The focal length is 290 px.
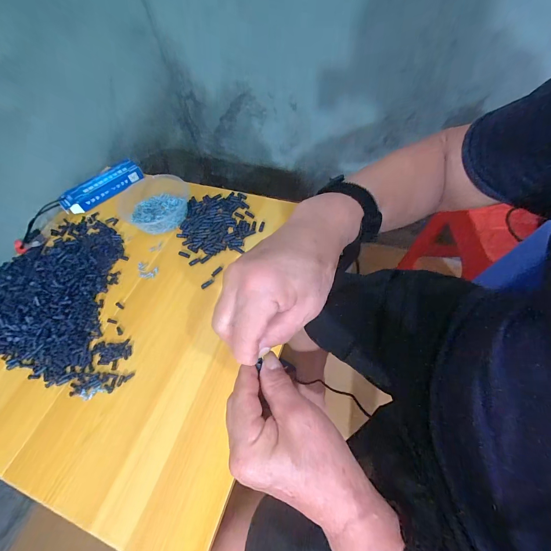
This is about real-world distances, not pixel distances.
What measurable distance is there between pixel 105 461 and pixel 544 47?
110.8cm

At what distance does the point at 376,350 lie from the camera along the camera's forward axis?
17.61 inches

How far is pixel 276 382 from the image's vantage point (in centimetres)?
22.8

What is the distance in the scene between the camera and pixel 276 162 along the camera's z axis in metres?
0.979

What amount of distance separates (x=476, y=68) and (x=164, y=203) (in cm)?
76.2

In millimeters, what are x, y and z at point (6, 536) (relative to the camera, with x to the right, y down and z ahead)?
(-699, 678, 746)

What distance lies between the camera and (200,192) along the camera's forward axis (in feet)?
2.075

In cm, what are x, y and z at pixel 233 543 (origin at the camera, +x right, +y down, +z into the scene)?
(-5.1, 32.1, 34.5)

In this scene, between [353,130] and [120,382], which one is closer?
[120,382]

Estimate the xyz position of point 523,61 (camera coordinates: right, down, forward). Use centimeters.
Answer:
(55.2, -47.6, 64.0)

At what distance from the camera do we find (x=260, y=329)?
200 millimetres

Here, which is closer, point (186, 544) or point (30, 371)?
point (186, 544)

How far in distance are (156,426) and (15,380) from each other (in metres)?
0.249

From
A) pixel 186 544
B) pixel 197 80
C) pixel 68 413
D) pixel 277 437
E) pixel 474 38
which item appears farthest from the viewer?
pixel 197 80

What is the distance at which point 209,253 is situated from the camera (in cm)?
55.1

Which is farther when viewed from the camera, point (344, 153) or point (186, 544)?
point (344, 153)

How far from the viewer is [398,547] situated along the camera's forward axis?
17.8 centimetres

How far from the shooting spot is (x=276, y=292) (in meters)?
0.194

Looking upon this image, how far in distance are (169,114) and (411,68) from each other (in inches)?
26.84

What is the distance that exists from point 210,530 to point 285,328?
306 mm

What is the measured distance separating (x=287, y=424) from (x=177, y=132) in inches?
39.25

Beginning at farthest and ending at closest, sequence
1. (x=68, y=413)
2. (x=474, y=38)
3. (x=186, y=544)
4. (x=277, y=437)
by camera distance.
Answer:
(x=474, y=38), (x=68, y=413), (x=186, y=544), (x=277, y=437)

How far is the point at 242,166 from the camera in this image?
1036mm
